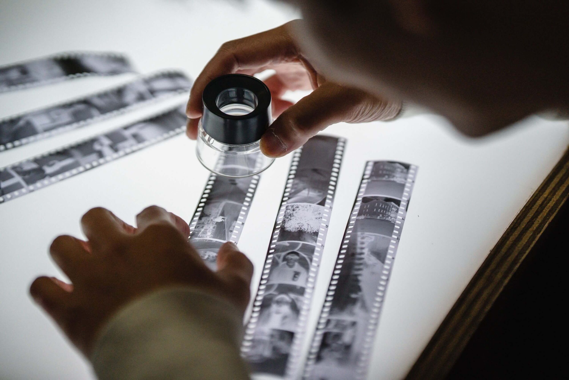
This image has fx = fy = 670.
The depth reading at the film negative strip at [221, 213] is 485 mm.
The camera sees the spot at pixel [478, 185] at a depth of 503 mm.
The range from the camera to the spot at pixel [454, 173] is 509 mm.
